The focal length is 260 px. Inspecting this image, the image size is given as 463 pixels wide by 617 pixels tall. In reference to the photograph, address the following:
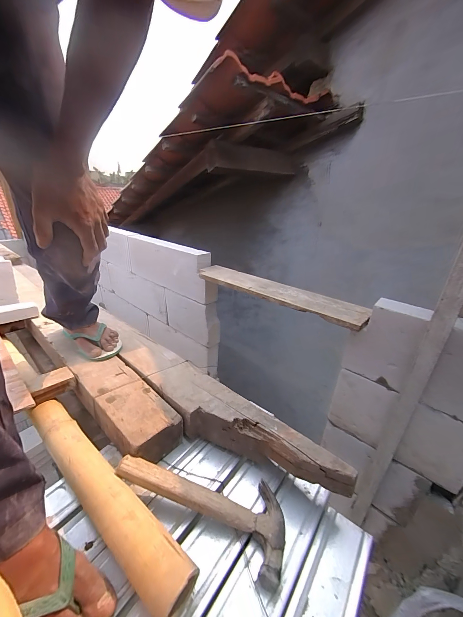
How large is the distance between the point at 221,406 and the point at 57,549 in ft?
1.020

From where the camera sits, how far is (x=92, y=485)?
40.7 centimetres

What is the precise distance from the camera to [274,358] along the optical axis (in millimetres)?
1852

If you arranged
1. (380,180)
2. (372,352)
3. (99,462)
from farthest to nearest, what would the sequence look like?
1. (380,180)
2. (372,352)
3. (99,462)

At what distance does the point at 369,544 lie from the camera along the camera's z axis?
0.404 metres

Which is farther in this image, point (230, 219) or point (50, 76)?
point (230, 219)

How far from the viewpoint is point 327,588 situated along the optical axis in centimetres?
35.7

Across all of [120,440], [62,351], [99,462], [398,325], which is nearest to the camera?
[99,462]

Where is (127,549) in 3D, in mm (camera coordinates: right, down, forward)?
(-138, 319, 338)

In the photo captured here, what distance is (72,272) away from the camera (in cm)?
48.5

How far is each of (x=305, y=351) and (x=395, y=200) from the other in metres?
0.975

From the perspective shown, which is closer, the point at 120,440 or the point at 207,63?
the point at 120,440

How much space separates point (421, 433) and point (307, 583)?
0.412 meters

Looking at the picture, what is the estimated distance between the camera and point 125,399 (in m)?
0.560

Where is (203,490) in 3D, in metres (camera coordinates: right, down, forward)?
(-0.048, 0.305, 0.429)

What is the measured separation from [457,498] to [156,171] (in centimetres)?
174.7

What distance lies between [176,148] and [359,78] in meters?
0.886

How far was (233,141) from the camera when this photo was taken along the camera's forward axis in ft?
3.679

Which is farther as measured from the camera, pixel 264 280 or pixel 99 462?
pixel 264 280

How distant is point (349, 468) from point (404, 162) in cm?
117.6

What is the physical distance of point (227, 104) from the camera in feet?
3.331

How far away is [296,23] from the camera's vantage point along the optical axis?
1156 millimetres

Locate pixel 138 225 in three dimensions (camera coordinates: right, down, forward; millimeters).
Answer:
(-820, -731, 2255)
